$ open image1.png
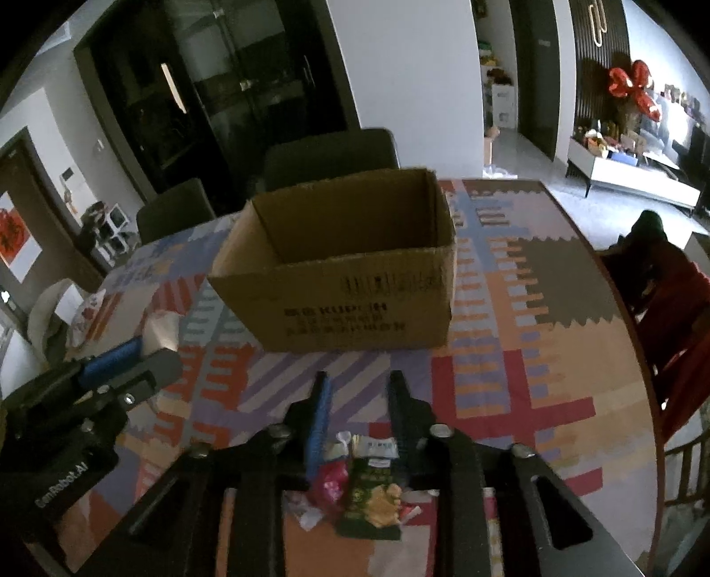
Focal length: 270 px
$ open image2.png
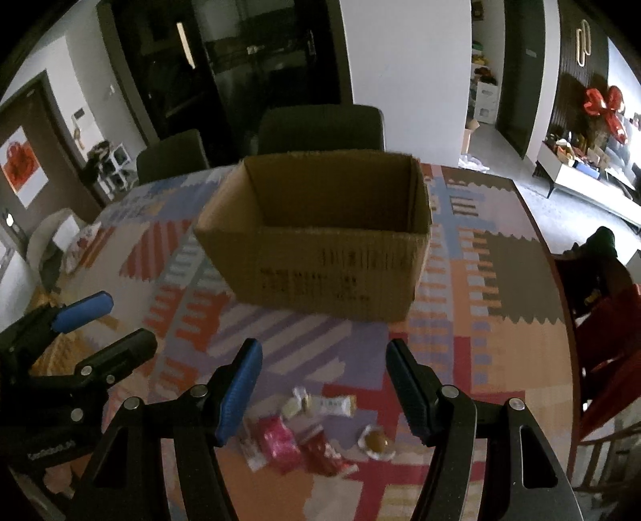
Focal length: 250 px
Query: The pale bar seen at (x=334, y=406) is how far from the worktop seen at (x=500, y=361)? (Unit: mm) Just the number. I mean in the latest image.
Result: 218
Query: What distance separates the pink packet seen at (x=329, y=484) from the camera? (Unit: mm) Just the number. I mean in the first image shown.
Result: 207
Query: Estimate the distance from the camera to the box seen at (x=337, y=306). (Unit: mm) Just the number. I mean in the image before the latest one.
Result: 256
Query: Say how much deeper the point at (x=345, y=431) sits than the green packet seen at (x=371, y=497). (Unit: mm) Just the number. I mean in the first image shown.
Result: 71
